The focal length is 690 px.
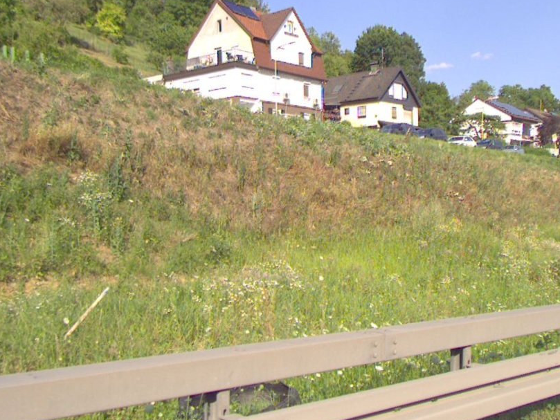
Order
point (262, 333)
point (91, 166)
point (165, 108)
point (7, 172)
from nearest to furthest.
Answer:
point (262, 333) < point (7, 172) < point (91, 166) < point (165, 108)

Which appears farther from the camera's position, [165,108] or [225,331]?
[165,108]

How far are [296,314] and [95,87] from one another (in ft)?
44.2

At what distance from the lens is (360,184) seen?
23705 mm

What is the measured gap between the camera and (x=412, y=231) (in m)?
21.3

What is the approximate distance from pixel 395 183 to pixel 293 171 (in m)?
6.49

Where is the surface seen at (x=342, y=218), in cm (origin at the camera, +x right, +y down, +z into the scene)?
(180, 26, 1986)

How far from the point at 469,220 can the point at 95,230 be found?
16.6 metres

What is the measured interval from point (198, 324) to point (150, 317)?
2.45 feet

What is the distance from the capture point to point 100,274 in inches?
460

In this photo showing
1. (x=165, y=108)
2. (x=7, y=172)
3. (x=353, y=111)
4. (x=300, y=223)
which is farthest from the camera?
(x=353, y=111)

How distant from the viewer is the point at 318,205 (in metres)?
20.3

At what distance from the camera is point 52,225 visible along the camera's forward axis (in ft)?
37.5

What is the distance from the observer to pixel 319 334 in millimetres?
8147

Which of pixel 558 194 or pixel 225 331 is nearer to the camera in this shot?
pixel 225 331

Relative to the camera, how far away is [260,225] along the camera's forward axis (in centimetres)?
1760

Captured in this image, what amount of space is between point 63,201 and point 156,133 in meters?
6.32

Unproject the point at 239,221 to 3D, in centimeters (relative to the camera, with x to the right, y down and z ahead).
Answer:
(-97, 27, 1633)

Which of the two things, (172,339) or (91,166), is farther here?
(91,166)

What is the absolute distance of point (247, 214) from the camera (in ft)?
60.1

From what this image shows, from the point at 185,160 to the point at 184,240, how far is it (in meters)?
5.01

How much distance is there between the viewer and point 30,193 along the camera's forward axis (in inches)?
515

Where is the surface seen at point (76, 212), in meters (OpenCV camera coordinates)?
(-3.90, 0.05, 13.04)
